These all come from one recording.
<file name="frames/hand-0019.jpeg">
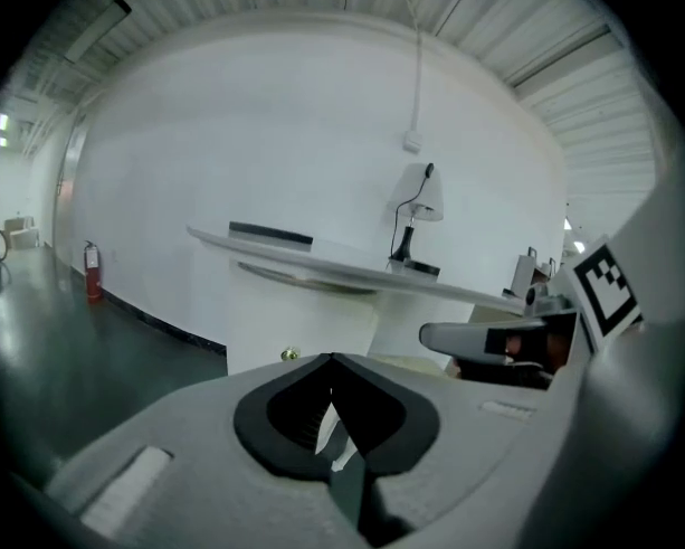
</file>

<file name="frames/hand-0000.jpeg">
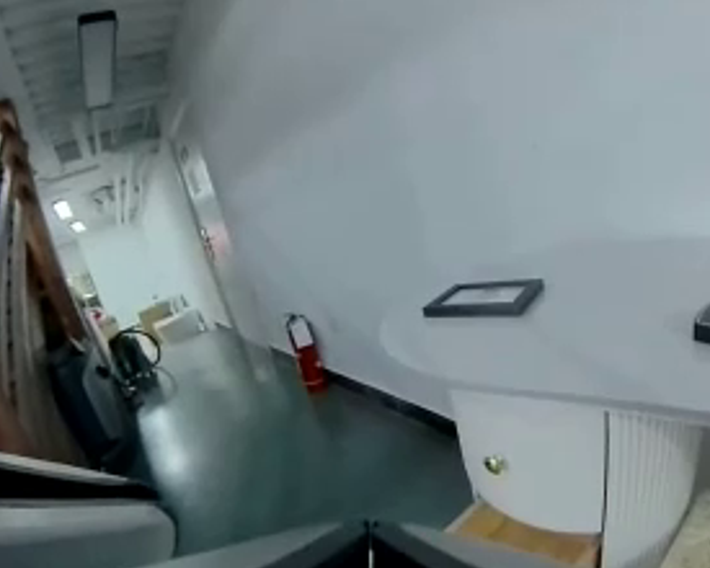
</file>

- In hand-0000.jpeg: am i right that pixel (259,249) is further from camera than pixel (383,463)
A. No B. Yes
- B
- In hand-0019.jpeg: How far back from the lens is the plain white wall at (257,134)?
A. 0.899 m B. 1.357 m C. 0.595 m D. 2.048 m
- C
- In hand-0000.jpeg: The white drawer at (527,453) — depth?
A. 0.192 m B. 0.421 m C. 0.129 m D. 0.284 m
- B
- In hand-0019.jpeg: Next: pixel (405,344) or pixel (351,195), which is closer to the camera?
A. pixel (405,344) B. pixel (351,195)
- B
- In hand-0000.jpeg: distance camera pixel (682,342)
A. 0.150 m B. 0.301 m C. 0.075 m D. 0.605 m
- B
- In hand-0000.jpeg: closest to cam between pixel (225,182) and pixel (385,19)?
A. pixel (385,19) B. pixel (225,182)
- A
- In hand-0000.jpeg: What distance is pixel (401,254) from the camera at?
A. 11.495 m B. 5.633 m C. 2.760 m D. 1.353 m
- D
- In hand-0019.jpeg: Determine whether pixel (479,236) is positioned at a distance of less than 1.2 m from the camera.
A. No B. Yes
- B
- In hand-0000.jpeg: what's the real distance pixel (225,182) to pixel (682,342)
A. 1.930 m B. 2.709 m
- B
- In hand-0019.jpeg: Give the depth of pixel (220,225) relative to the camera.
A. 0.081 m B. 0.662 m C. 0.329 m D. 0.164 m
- B
